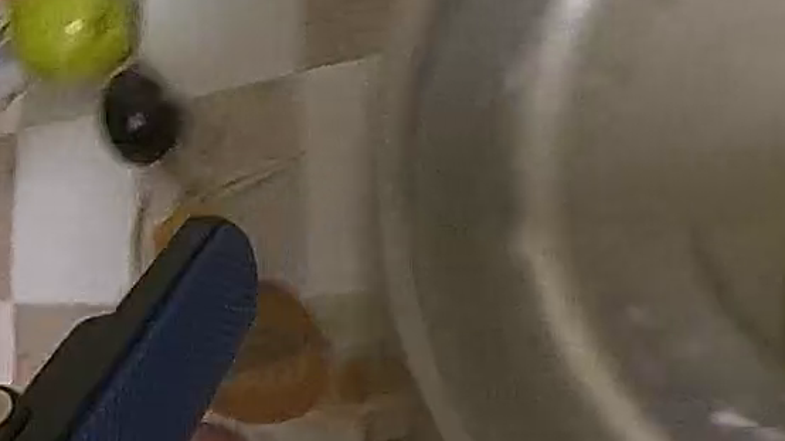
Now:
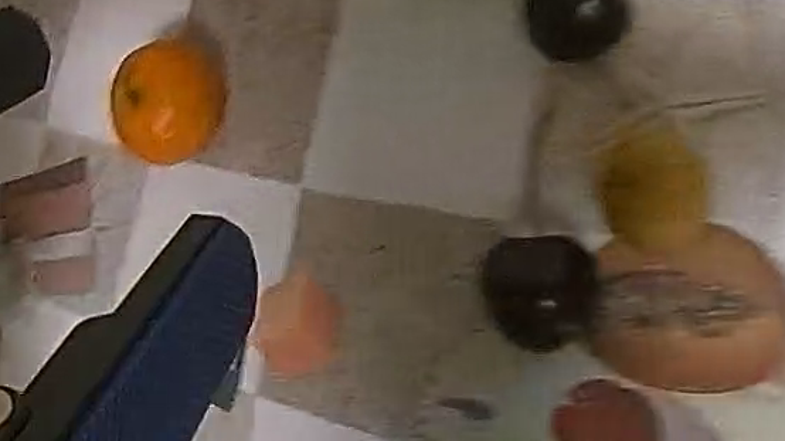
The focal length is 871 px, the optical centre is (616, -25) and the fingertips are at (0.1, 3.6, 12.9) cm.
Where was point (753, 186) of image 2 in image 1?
[283, 243]
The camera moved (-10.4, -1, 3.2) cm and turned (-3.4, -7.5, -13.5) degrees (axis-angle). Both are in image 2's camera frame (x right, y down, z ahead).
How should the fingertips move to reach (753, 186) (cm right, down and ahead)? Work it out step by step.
Same point in image 1: (283, 243)
Lens distortion: too large to triangulate
Estimated depth ≈ 19.4 cm
Right of the camera = (x - centre x) · depth / focal length = (753 - 616) · 19.4 / 871 = 3.1 cm
Down from the camera = (y - centre y) · depth / focal length = (186 - (-25)) · 19.4 / 871 = 4.7 cm
Offset = (right, down, depth) - fingertips = (3.1, 4.7, 19.4) - (0.1, 3.6, 12.9) = (3.0, 1.1, 6.5) cm
Between the fingers? no
